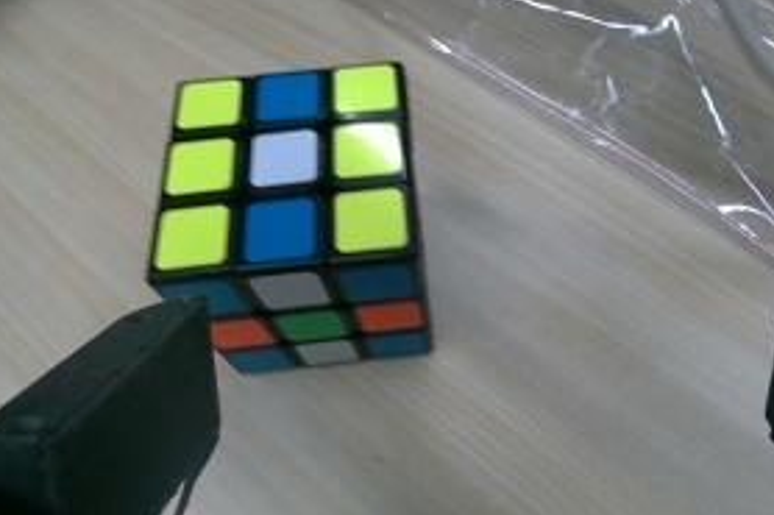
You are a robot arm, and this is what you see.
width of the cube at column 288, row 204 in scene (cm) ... 5.5
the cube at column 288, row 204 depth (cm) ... 12.8
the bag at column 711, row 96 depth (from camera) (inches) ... 8.3
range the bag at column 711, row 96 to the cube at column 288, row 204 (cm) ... 15.9
